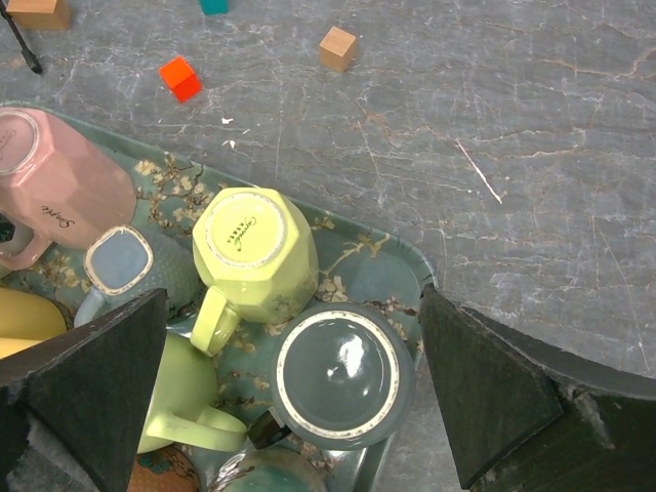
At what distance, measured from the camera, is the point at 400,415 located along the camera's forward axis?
245mm

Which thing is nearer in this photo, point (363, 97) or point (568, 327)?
point (568, 327)

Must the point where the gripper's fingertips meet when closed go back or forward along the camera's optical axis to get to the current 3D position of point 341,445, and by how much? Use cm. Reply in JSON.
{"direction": "forward", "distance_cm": 9.4}

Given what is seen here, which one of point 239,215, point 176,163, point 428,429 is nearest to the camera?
point 239,215

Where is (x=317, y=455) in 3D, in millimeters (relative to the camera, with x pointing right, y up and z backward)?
(-8, -156, -327)

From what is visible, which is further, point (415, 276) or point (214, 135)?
point (214, 135)

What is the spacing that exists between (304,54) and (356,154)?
11.6 centimetres

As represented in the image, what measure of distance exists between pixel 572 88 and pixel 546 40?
2.16 inches

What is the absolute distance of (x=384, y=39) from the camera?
430 mm

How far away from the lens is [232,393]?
33.7 cm

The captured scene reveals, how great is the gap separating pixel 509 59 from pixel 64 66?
433mm

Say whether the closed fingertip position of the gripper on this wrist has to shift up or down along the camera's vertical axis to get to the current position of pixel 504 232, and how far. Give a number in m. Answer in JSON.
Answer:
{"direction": "up", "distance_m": 0.029}

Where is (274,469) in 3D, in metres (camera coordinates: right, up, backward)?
(-0.033, -0.138, -0.270)

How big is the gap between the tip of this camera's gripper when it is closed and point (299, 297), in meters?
0.164

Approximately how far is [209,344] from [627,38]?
1.517ft

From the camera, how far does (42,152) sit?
27.2cm

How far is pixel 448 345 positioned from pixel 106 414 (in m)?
0.088

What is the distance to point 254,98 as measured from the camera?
0.413 metres

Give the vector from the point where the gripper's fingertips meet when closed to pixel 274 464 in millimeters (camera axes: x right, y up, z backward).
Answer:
(-22, -121, -128)

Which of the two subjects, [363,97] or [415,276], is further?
[363,97]

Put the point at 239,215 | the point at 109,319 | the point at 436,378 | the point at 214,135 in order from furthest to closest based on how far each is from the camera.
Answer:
the point at 214,135 → the point at 239,215 → the point at 436,378 → the point at 109,319

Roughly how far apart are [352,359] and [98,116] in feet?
1.107

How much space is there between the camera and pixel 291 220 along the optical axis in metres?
0.261

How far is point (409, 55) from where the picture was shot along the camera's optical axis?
425mm

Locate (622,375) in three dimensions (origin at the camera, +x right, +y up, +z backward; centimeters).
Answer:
(5.2, -2.3, -8.2)

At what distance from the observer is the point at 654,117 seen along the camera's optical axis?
16.05 inches

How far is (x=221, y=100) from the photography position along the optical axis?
0.412m
